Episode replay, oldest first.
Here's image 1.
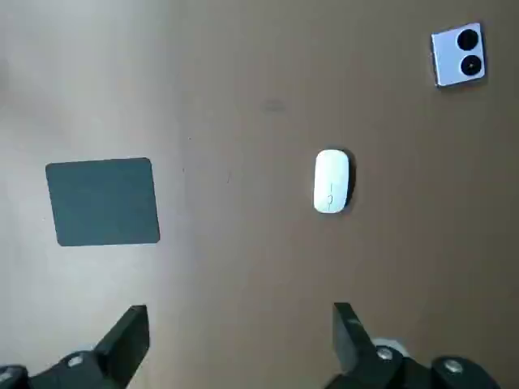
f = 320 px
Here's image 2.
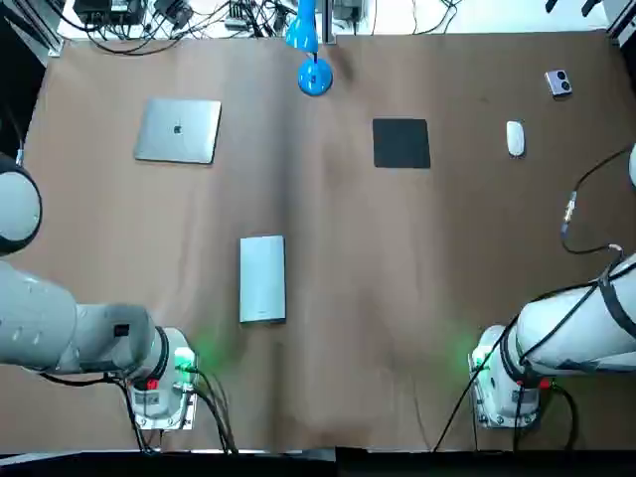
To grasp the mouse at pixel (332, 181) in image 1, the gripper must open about 5.8 centimetres.
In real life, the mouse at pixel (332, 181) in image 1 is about 11.1 centimetres long.
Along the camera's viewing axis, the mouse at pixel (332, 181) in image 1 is 54.2 centimetres out.
